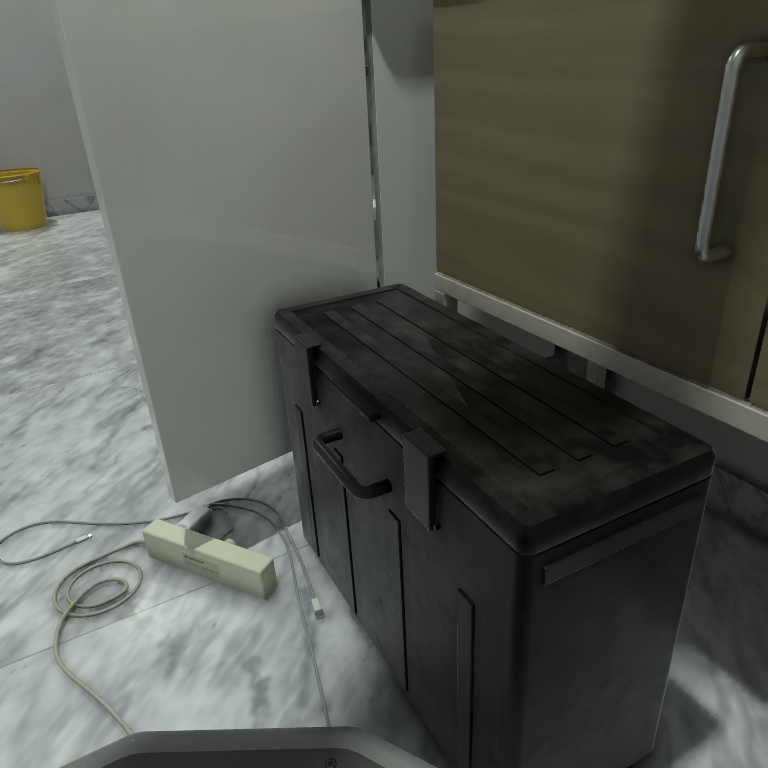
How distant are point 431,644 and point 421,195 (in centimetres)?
63.7

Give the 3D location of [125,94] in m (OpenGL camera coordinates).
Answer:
(-0.274, 0.307, -0.691)

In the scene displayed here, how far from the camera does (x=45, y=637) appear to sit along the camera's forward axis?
89.3cm

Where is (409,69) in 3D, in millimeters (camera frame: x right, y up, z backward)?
(35, 435, -900)

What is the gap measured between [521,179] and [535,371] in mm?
225

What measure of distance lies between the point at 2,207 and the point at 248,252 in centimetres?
290.5

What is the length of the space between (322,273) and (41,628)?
63.3 centimetres

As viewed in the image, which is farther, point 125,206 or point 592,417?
point 125,206

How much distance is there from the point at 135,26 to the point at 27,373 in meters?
1.25

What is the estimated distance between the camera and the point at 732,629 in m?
0.85

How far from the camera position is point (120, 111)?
69.4cm

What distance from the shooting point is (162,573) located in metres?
0.99

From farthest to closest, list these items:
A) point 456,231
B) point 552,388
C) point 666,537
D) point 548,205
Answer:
point 456,231, point 548,205, point 552,388, point 666,537

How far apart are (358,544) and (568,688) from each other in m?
0.31

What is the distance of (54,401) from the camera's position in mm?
1531

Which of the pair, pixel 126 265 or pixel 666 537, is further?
pixel 126 265

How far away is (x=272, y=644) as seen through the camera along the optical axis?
863 millimetres

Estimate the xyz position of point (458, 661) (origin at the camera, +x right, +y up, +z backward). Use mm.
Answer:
(70, -259, -609)

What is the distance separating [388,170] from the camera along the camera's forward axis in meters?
0.94

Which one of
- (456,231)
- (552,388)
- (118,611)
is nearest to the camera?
(552,388)

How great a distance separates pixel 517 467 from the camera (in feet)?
1.73

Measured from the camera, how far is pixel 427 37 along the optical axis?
2.939ft

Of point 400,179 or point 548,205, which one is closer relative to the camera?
point 548,205
